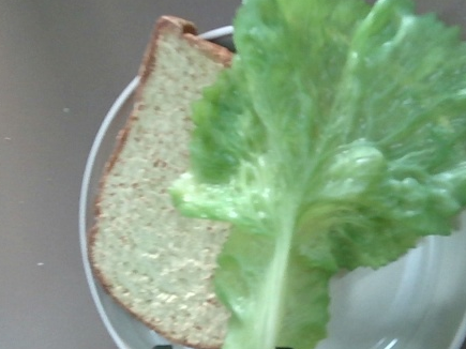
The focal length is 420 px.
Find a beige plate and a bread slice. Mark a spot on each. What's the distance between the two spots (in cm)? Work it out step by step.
Beige plate: at (422, 325), depth ≈ 18.0 cm
Bread slice: at (148, 218), depth ≈ 20.4 cm
Offset in the image plane ≈ 13.4 cm
Depth offset = 20.4 - 18.0 = 2.4 cm
Total distance = √(offset in the image plane² + depth offset²) = √(13.4² + 2.4²) = 13.6 cm
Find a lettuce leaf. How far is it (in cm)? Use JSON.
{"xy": [358, 165], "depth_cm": 15.5}
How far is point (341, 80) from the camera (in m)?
0.154
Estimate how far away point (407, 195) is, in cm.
15.7
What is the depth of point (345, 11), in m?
0.152
